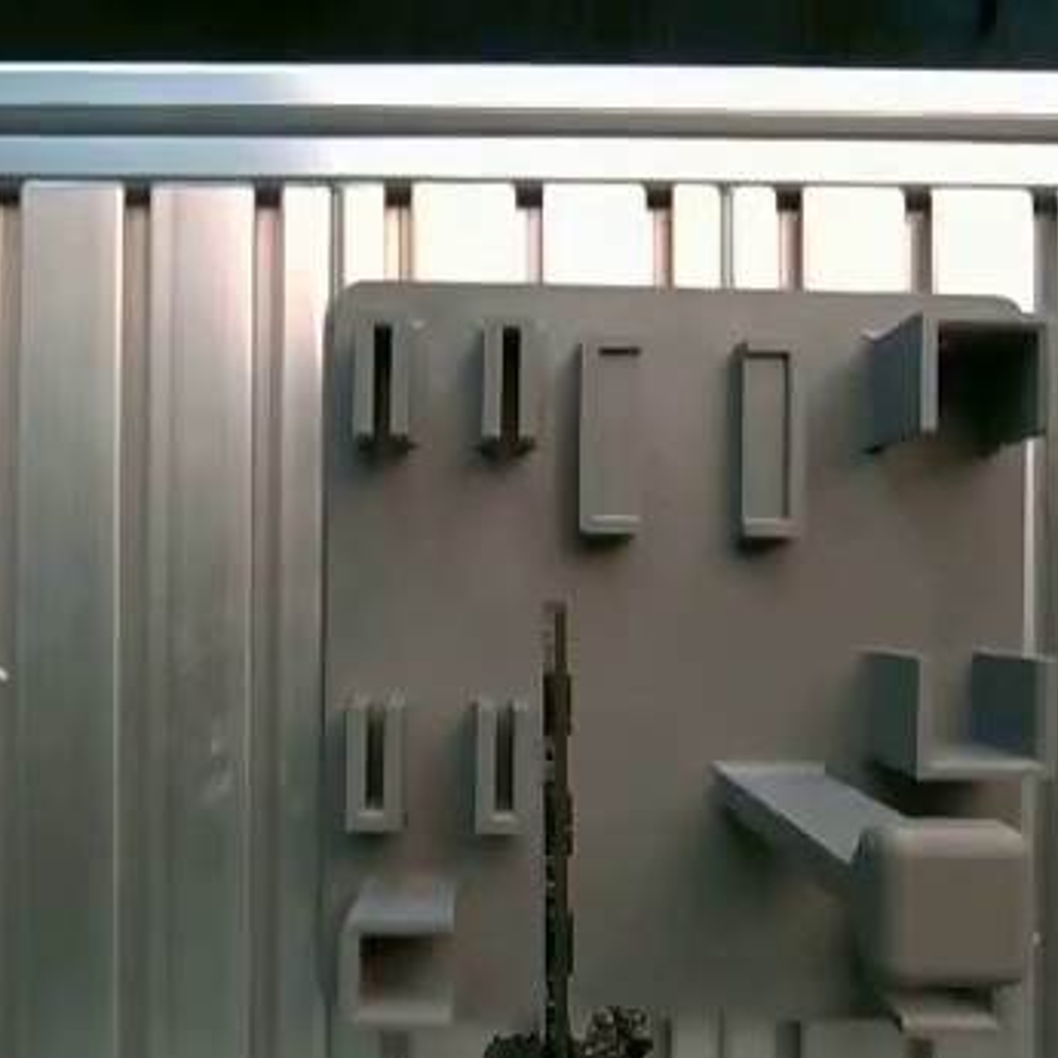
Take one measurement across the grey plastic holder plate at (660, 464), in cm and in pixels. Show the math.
True span ≈ 21.3 cm
Edge pixels: (669, 1012), (685, 291)
Span in the image = √((685 - 669)² + (1012 - 291)²) = 721 px
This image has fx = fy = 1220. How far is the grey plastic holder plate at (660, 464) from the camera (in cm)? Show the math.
Depth = focal length × true span / span in the image = 1220 × 21.3 / 721 = 36.0 cm
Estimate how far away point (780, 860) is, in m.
0.357
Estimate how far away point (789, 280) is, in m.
0.369
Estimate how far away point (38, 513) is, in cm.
36.2
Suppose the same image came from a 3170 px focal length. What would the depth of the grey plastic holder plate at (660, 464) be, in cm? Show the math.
Depth = focal length × true span / span in the image = 3170 × 21.3 / 721 = 93.6 cm
